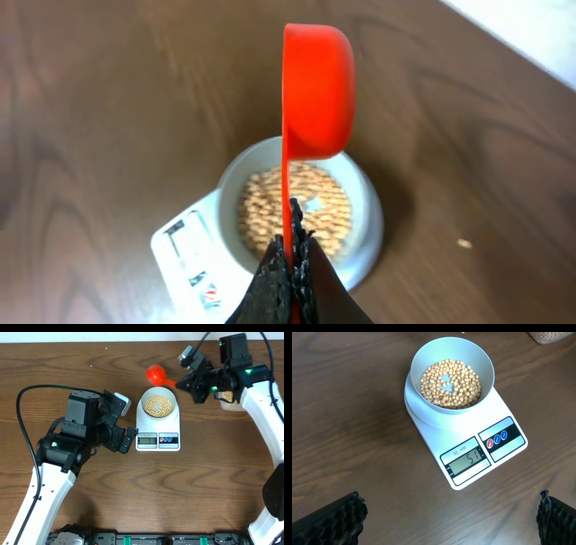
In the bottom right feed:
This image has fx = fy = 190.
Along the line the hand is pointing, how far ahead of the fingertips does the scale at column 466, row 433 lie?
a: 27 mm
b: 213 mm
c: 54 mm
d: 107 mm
b
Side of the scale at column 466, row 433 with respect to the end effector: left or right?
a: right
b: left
a
